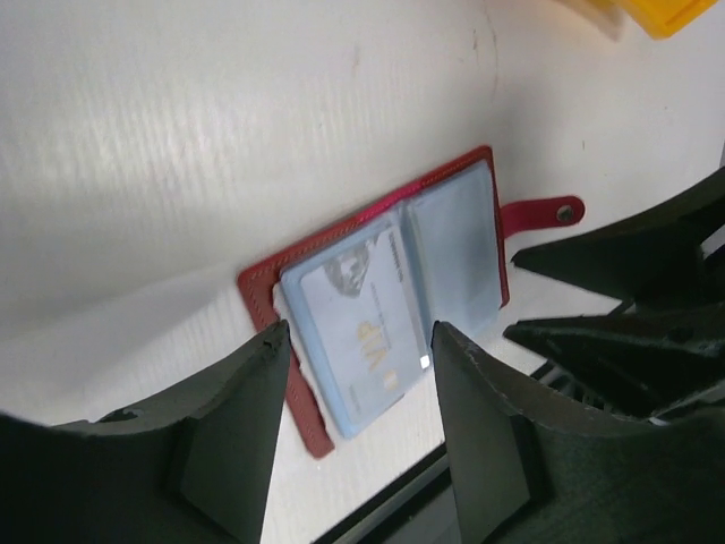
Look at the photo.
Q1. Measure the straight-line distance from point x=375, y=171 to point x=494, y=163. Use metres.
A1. about 0.090 metres

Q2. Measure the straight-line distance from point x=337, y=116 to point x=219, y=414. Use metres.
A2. about 0.134 metres

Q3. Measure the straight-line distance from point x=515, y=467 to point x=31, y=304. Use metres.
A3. about 0.134 metres

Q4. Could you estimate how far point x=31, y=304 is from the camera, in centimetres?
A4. about 12.6 centimetres

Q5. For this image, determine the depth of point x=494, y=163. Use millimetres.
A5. about 252 millimetres

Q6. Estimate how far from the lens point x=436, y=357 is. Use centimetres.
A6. about 14.1 centimetres

